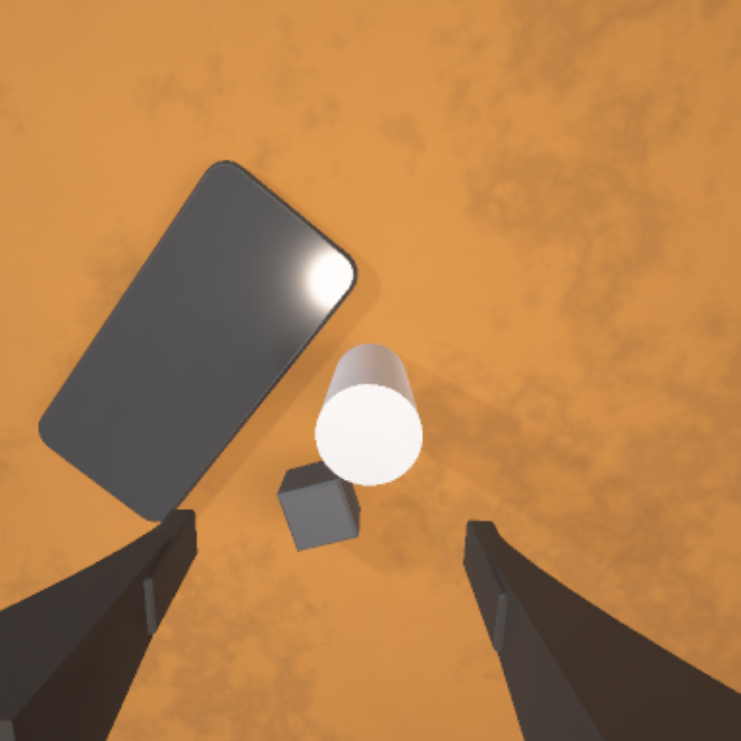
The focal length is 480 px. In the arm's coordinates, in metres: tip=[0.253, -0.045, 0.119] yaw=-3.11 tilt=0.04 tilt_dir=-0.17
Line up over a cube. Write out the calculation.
Cube: at (319, 506)
Where the gripper would land: (348, 417)
Offset right in the picture: about -0.009 m
Offset up in the picture: about -0.029 m
Picture right, in the arm's axes = (cos(yaw), sin(yaw)) = (cos(-3.11), sin(-3.11)) = (-1.000, -0.032)
Picture up, in the arm's axes = (-sin(yaw), cos(yaw)) = (0.032, -1.000)
Move = offset right * picture right + offset up * picture up = -0.009 * (-1.000, -0.032) + (-0.029) * (0.032, -1.000) = (0.008, 0.029) m
Target = tip + move = (0.253, -0.045) + (0.008, 0.029) = (0.261, -0.016) m
Length of the move = sqrt(0.008^2 + 0.029^2) = 0.030 m
Lined up to begin with (within 0.02 m)? 0.030 >= 0.02, so no
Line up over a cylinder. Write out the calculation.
Cylinder: at (369, 417)
Where the gripper would land: (348, 417)
Offset right in the picture: about 0.009 m
Offset up in the picture: about 0.023 m
Picture right, in the arm's axes = (cos(yaw), sin(yaw)) = (cos(-3.11), sin(-3.11)) = (-1.000, -0.032)
Picture up, in the arm's axes = (-sin(yaw), cos(yaw)) = (0.032, -1.000)
Move = offset right * picture right + offset up * picture up = 0.009 * (-1.000, -0.032) + 0.023 * (0.032, -1.000) = (-0.008, -0.023) m
Target = tip + move = (0.253, -0.045) + (-0.008, -0.023) = (0.245, -0.068) m
Length of the move = sqrt((-0.008)^2 + (-0.023)^2) = 0.024 m
Lined up to begin with (within 0.02 m)? 0.024 >= 0.02, so no
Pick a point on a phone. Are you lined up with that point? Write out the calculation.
Phone: at (197, 342)
Where the gripper would land: (348, 417)
Offset right in the picture: about -0.063 m
Offset up in the picture: about 0.032 m
Picture right, in the arm's axes = (cos(yaw), sin(yaw)) = (cos(-3.11), sin(-3.11)) = (-1.000, -0.032)
Picture up, in the arm's axes = (-sin(yaw), cos(yaw)) = (0.032, -1.000)
Move = offset right * picture right + offset up * picture up = -0.063 * (-1.000, -0.032) + 0.032 * (0.032, -1.000) = (0.064, -0.030) m
Target = tip + move = (0.253, -0.045) + (0.064, -0.030) = (0.317, -0.075) m
Length of the move = sqrt(0.064^2 + (-0.030)^2) = 0.071 m
Lined up (within 0.02 m)? 0.071 >= 0.02, so no
